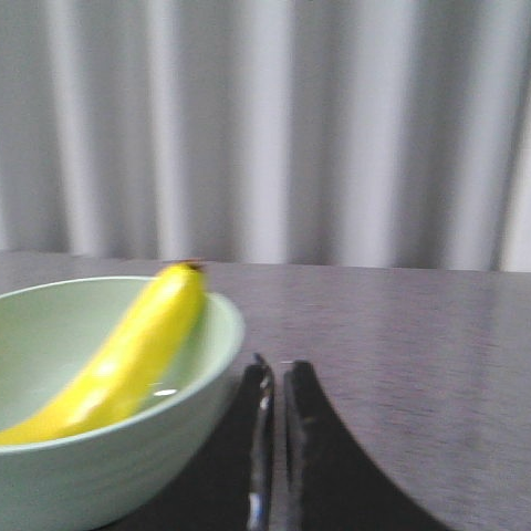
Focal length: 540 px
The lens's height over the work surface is 24 centimeters.
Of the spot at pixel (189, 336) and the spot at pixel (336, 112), the spot at pixel (189, 336) is lower.
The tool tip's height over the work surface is 17 centimeters.
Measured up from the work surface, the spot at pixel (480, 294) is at 0 centimeters.
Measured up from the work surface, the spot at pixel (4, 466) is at 9 centimeters.
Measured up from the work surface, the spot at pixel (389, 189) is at 10 centimeters.
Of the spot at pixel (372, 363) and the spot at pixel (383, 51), the spot at pixel (372, 363) is lower.
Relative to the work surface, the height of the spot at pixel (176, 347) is 6 centimeters.
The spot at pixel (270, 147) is 15 centimeters above the work surface.
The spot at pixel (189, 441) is 7 centimeters above the work surface.
